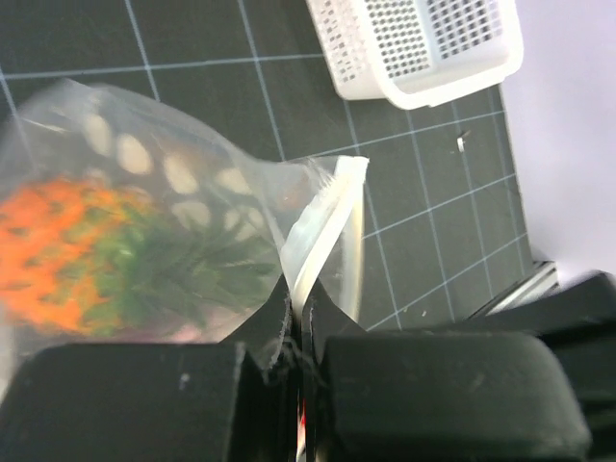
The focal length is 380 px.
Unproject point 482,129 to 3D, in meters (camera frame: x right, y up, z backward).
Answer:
(0.277, 0.166, -0.600)

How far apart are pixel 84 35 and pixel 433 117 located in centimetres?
42.7

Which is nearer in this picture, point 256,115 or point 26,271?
point 26,271

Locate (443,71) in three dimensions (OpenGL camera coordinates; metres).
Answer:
(0.181, 0.218, -0.507)

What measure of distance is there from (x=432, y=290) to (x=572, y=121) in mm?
370

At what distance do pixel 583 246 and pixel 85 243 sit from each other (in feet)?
2.47

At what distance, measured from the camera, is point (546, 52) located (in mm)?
598

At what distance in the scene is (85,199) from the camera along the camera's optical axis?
0.30m

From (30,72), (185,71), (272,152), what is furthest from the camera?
(272,152)

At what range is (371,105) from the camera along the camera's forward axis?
0.47 m

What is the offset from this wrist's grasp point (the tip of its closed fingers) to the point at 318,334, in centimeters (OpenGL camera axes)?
(0.5, -0.4, 6.5)

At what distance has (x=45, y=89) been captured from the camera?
283mm

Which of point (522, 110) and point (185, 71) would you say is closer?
point (185, 71)

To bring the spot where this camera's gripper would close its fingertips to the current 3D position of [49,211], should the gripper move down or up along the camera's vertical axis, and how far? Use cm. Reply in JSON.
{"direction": "up", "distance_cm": 3.5}

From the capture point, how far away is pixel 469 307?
1.872ft

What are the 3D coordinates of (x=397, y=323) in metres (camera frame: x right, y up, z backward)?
(0.114, -0.116, -0.484)

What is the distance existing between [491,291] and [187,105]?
1.723ft

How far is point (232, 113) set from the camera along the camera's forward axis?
0.37 m

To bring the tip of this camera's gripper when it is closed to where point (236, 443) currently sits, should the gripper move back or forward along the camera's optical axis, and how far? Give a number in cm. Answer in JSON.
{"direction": "back", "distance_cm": 11.5}

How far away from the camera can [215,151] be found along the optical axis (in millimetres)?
359

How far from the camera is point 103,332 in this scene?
0.978ft

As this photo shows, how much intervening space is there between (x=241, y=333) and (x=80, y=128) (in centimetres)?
29.0

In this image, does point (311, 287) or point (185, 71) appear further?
point (185, 71)

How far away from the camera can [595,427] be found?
0.14 metres

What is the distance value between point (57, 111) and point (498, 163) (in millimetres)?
608

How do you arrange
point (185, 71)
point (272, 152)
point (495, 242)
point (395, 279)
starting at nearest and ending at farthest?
point (185, 71) → point (272, 152) → point (395, 279) → point (495, 242)

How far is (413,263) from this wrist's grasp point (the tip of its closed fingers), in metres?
0.38
